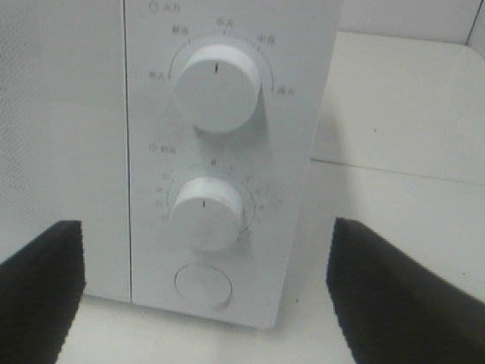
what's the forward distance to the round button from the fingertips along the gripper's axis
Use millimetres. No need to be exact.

118mm

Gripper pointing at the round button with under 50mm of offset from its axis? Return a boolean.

false

